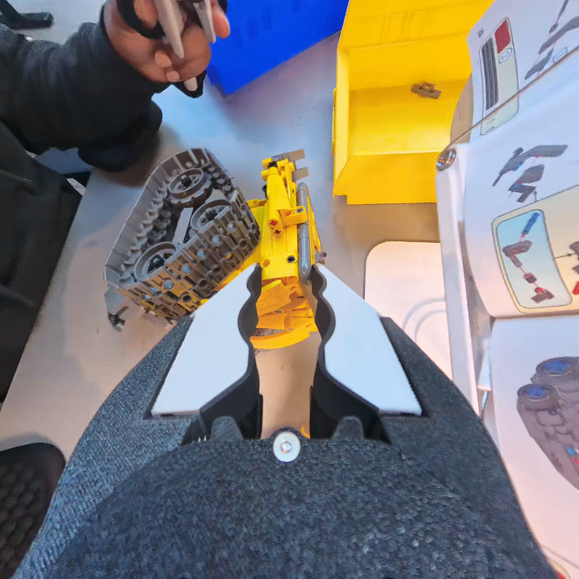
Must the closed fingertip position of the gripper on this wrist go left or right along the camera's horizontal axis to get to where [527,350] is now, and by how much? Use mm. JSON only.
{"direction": "right", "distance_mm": 93}

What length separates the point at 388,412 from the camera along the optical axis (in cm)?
6.2

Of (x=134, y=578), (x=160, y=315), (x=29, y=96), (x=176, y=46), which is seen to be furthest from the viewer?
(x=29, y=96)

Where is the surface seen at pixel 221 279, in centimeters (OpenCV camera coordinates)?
(-4.4, -0.7, 15.6)

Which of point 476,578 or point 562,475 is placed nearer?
point 476,578

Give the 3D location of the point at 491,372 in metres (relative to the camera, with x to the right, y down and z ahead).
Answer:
(0.088, 0.036, 0.105)

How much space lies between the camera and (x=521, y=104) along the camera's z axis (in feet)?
0.368

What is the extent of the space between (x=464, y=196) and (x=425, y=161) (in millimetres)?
122

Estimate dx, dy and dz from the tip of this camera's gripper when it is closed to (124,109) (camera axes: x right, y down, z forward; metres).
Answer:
(-0.214, -0.218, 0.162)

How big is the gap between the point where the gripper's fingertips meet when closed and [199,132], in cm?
35.2

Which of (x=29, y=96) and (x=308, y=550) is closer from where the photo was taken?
(x=308, y=550)

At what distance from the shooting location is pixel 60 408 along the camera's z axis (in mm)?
308

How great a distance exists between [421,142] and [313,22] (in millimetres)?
245

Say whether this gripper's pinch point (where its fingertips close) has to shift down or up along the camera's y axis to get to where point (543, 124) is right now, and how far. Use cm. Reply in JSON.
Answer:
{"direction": "up", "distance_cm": 5.4}

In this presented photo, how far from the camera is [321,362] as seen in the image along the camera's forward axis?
0.247 ft

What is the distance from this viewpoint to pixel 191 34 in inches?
8.61

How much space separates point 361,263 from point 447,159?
166 millimetres

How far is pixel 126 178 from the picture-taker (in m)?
0.379

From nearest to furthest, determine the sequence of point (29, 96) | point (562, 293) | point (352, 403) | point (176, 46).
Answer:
point (352, 403), point (562, 293), point (176, 46), point (29, 96)

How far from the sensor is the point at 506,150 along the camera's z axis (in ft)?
0.367

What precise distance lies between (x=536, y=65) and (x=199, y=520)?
207 mm

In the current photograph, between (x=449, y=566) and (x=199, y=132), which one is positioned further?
(x=199, y=132)

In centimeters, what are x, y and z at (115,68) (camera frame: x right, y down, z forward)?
(-18.7, -23.8, 26.1)

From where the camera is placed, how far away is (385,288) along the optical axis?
283mm

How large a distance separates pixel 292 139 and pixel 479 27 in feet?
0.792

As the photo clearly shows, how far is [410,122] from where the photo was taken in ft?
1.076

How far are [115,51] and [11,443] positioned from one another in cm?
47.3
